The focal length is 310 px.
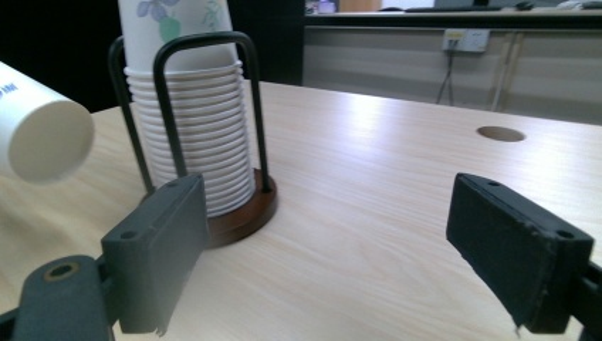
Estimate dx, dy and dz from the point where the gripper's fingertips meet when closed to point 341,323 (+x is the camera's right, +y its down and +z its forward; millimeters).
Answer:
(12, 70, 41)

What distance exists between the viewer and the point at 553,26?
1096 mm

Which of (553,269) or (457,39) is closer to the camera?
(553,269)

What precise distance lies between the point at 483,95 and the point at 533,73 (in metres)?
0.185

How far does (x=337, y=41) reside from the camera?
5.141 ft

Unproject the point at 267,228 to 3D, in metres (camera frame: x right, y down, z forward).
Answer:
(-0.024, 0.042, 0.222)

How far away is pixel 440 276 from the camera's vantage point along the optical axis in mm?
177

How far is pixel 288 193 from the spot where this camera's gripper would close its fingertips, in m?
0.150

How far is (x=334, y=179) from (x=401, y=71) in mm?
1349

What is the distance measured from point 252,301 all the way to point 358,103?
0.386m

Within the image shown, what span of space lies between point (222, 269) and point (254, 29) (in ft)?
4.098

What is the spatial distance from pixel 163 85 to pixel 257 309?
12.6 cm

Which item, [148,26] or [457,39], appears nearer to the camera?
[148,26]

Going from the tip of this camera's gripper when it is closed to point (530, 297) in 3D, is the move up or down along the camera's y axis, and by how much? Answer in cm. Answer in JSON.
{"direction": "down", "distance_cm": 2.1}

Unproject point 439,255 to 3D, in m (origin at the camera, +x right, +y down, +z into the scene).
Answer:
(0.087, 0.053, 0.192)

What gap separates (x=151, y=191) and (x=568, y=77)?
4.897 feet

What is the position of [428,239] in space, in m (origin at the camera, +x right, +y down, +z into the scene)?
(0.085, 0.046, 0.205)

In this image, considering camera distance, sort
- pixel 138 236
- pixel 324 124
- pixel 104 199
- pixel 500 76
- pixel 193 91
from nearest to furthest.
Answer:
pixel 138 236 → pixel 193 91 → pixel 104 199 → pixel 324 124 → pixel 500 76

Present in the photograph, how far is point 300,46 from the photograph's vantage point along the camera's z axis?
140.2 cm

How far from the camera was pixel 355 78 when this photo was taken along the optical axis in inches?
62.65

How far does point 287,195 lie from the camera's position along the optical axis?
259mm

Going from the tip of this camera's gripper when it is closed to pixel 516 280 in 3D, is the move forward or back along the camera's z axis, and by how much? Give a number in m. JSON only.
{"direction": "back", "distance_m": 0.042}

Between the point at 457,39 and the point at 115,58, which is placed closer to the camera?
the point at 115,58

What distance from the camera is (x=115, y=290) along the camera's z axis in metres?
0.061

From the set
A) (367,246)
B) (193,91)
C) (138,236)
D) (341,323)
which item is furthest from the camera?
(367,246)

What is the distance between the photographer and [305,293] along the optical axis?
0.558 feet

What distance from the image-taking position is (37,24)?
0.591m
